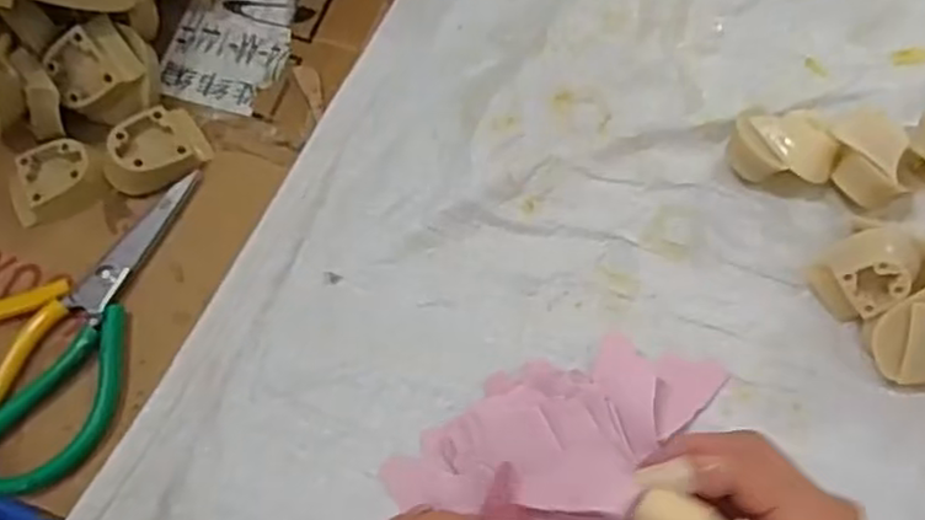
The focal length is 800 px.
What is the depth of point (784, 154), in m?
0.43
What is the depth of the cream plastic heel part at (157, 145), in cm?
45.2
